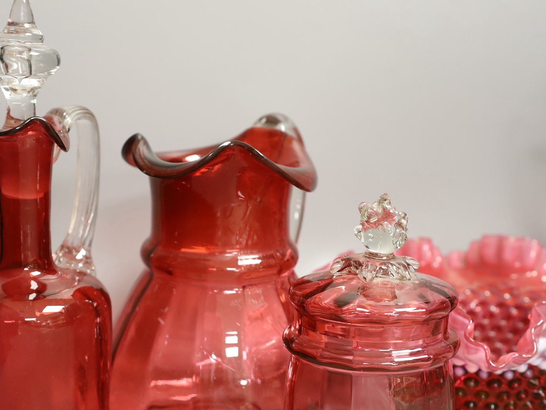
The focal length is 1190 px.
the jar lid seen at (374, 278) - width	7.9 centimetres
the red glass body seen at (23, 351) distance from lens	62.1 centimetres
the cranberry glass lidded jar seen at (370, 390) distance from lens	60.3 centimetres
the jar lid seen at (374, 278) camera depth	60.3 centimetres
